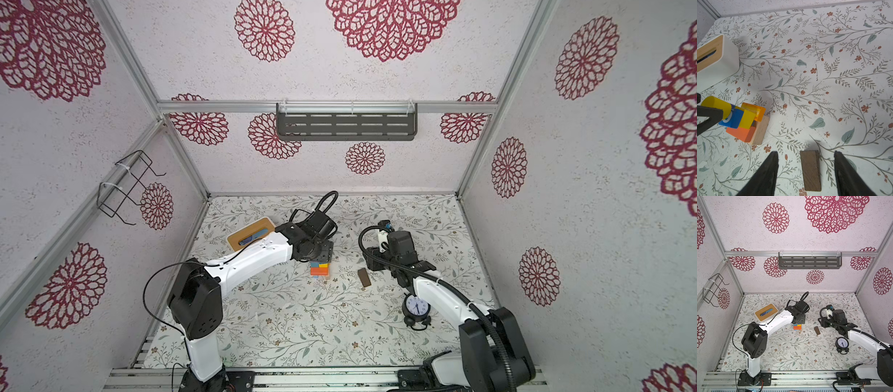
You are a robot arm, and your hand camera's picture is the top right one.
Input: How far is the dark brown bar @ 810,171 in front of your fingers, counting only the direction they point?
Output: Close to 5.1cm.
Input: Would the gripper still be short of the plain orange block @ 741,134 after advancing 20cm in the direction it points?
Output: no
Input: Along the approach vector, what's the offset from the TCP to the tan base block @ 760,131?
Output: 12.0cm more.
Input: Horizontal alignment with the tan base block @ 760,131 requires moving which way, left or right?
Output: Left!
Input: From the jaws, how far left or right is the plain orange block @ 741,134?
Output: 12.8cm left, approximately.
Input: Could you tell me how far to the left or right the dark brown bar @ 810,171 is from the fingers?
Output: Maybe 0.9cm right.
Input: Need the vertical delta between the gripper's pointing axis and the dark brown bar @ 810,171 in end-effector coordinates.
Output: Just 10.7cm down.
